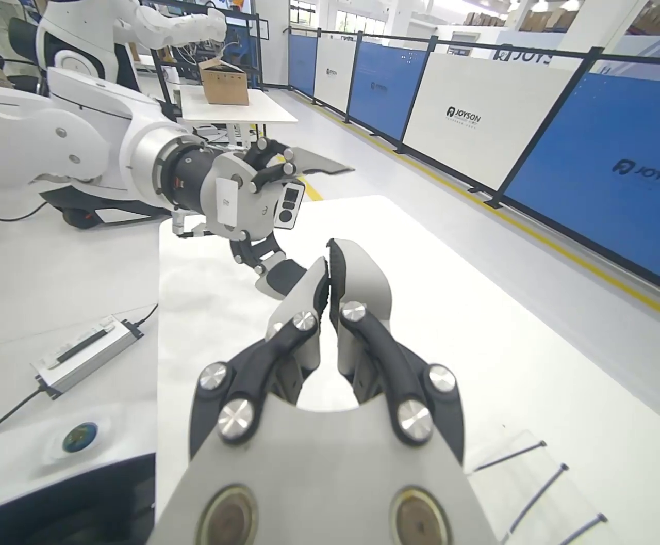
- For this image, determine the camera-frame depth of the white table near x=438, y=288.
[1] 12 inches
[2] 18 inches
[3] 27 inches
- [2]
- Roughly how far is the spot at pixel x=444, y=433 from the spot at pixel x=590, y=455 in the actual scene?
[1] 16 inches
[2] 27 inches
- [1]
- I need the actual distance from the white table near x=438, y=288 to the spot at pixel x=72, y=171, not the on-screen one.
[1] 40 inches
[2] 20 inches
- [2]
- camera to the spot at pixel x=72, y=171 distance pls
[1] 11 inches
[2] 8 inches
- [2]
